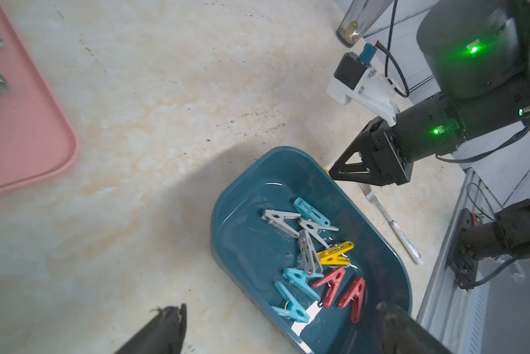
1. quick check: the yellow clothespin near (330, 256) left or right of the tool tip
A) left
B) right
B) right
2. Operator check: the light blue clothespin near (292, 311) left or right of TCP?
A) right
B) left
A) right
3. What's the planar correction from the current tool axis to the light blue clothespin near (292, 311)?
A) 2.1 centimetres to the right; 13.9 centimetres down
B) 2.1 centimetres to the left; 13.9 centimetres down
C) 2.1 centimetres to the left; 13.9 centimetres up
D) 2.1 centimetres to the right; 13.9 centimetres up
A) 2.1 centimetres to the right; 13.9 centimetres down
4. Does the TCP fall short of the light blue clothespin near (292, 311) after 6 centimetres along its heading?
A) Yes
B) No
A) Yes
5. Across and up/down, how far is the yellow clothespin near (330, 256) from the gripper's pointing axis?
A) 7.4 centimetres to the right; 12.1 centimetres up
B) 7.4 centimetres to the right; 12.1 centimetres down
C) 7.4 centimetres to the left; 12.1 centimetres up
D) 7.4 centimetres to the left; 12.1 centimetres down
B) 7.4 centimetres to the right; 12.1 centimetres down
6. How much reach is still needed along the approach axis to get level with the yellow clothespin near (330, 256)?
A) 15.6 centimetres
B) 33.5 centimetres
A) 15.6 centimetres
